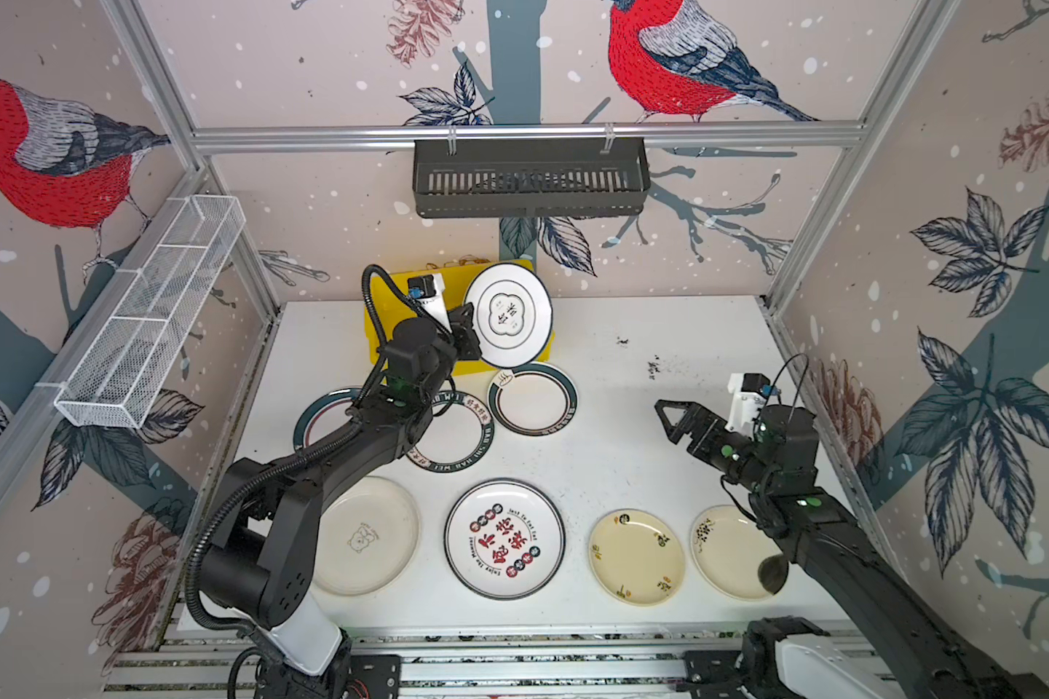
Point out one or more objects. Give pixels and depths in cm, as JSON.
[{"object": "white plate red characters", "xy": [504, 539], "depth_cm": 87.8}, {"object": "black hanging wire basket", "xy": [608, 175], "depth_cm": 97.9}]
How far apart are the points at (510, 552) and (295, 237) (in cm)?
79.6
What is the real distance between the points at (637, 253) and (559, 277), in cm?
18.4
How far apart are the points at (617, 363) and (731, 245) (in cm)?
38.1
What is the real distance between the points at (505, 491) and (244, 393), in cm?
62.8
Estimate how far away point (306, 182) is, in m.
1.04
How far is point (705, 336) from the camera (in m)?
1.19
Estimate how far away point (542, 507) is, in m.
0.91
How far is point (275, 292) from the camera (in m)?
1.27
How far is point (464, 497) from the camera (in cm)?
90.9
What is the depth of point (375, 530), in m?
0.89
